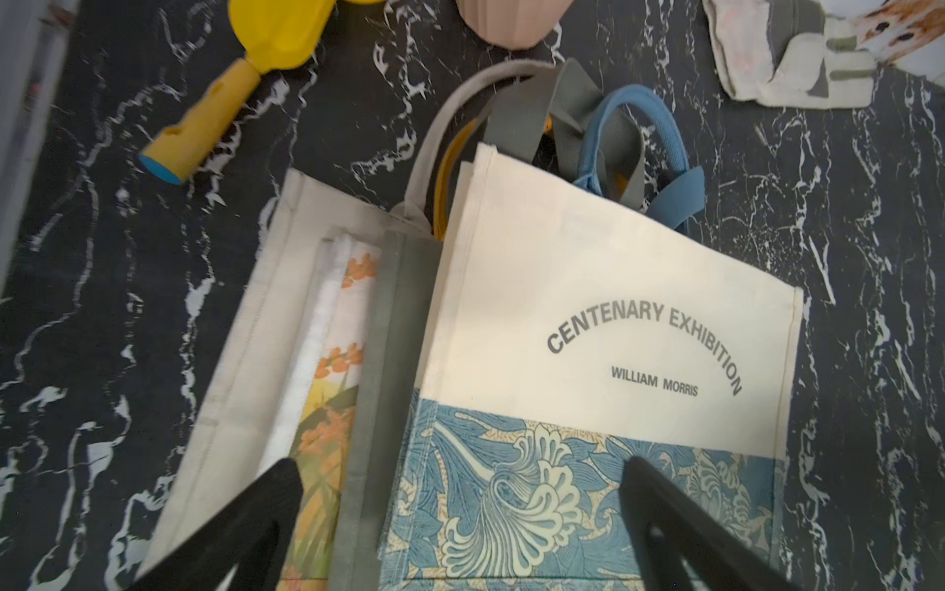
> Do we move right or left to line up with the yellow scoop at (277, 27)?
left
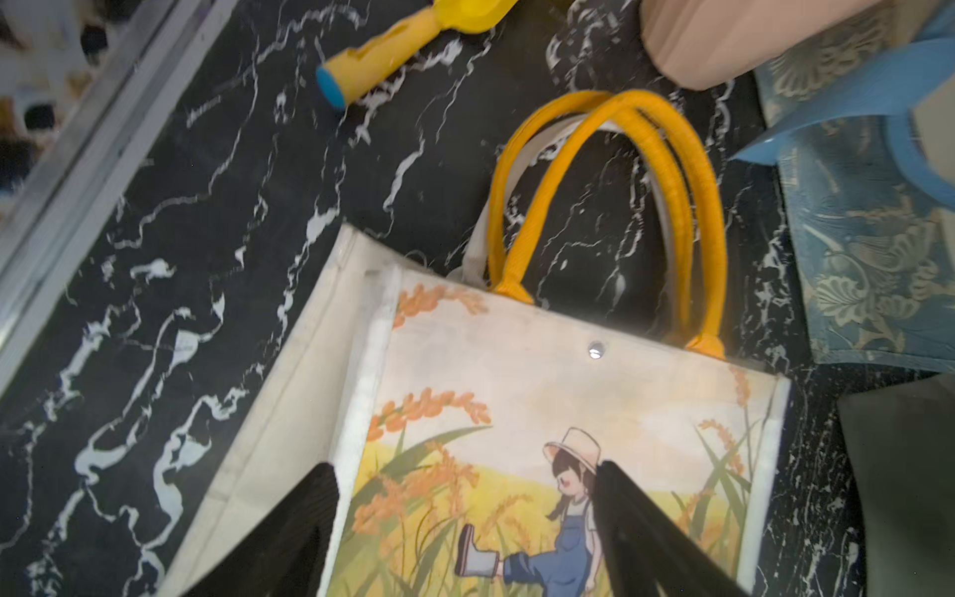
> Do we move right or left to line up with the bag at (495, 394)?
right
